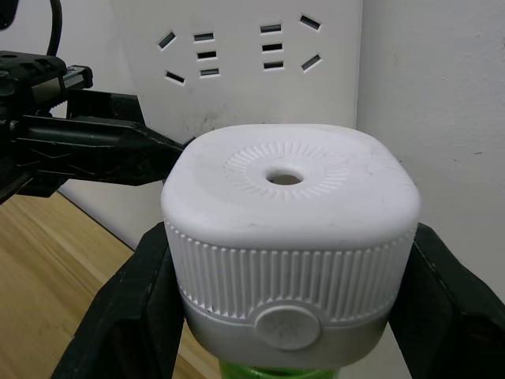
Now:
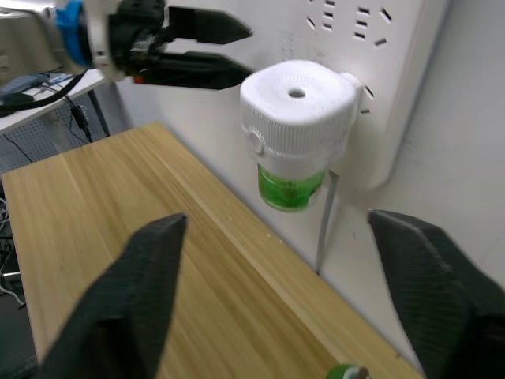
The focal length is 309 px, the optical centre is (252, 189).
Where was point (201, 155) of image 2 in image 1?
[89, 209]
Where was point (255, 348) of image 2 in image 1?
out of view
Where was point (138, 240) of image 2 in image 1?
on the gripper
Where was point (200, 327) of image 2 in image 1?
out of view
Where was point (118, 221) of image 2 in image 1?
out of view
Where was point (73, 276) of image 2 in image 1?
out of view
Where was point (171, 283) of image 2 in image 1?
on the gripper
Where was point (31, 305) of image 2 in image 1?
out of view
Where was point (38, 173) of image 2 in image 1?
out of view
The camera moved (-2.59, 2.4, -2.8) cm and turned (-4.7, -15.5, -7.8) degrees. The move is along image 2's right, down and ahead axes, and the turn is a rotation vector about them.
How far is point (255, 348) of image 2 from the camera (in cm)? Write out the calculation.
Match in image 1: out of view, so can't triangulate
Depth ≈ 30.7 cm
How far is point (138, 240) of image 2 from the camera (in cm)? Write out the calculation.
Match in image 1: it moves with the camera, so can't triangulate
Depth ≈ 8.1 cm
